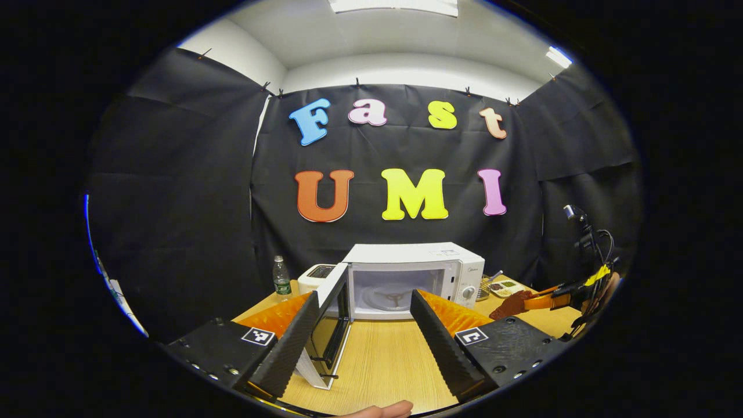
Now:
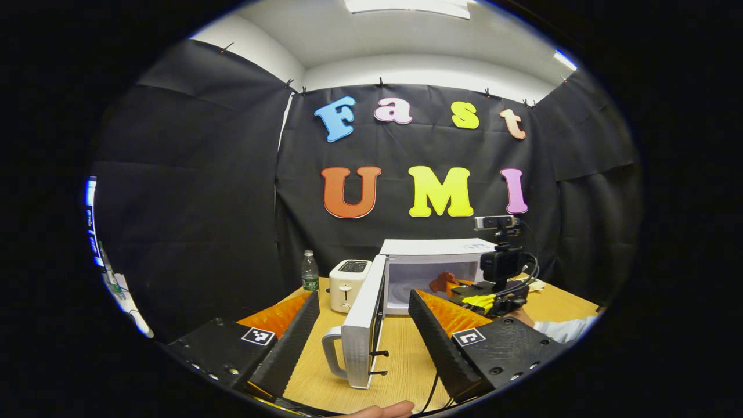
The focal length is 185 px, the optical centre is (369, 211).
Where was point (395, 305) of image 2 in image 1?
[363, 310]
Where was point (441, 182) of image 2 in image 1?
[415, 184]
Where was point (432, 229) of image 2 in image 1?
[406, 232]
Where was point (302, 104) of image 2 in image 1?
[278, 107]
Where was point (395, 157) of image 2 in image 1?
[368, 159]
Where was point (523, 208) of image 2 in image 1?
[501, 209]
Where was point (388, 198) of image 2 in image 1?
[361, 202]
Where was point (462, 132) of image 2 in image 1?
[438, 133]
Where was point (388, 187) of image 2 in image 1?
[360, 191]
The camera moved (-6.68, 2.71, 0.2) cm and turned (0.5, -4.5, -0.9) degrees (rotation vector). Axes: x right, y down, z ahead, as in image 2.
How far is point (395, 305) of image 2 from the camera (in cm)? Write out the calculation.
In image 1: (363, 310)
Lens distortion: too large to triangulate
Estimated depth ≈ 51.6 cm
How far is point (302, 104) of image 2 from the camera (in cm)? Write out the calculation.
In image 1: (278, 107)
Lens distortion: too large to triangulate
Estimated depth ≈ 102.6 cm
